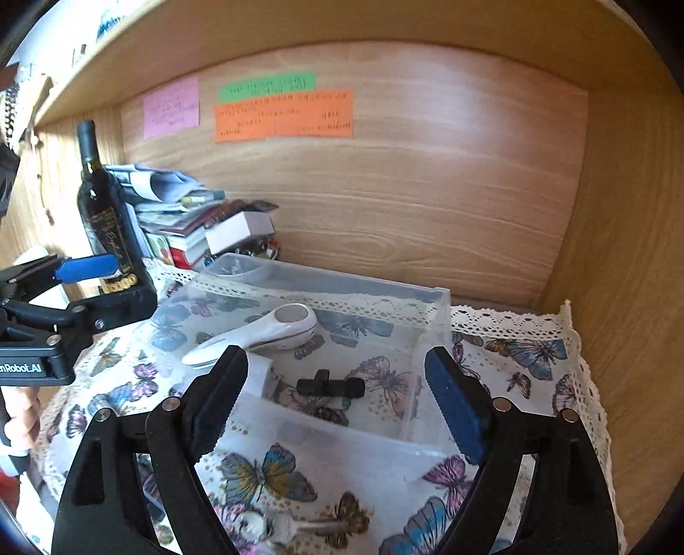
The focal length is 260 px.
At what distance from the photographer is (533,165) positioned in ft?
0.78

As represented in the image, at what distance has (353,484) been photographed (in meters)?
0.15

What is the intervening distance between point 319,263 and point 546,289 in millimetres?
359

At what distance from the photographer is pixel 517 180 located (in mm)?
256

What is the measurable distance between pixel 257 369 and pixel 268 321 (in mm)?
61

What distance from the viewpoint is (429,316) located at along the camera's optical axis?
0.980 feet

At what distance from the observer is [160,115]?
311 millimetres

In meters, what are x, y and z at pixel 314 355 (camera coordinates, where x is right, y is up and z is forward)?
(-0.021, -0.075, 0.265)

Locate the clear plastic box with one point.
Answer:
(436, 299)

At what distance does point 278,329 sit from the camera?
0.821 ft

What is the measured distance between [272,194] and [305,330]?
0.21m

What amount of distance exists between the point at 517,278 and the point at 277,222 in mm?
369

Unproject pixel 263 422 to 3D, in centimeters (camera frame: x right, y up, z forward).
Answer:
(-6.1, -11.9, 19.7)

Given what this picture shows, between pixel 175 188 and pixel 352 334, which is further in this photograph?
pixel 175 188

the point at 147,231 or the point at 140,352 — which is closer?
the point at 140,352

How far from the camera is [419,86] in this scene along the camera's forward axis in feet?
0.76

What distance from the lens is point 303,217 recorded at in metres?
0.37

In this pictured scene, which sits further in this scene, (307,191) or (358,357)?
(307,191)
